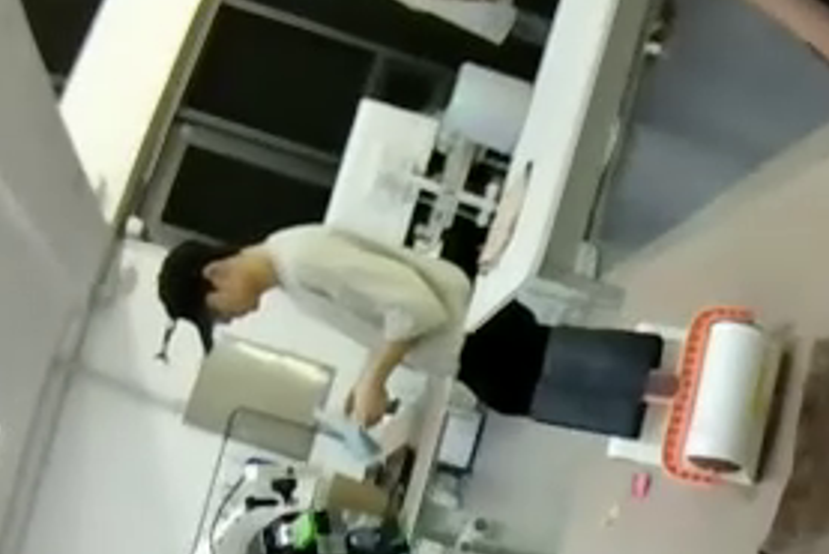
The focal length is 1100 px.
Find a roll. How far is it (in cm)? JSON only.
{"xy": [728, 408], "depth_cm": 77.6}
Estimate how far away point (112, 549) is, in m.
5.36
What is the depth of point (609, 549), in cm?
106.4
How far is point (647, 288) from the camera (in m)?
1.20
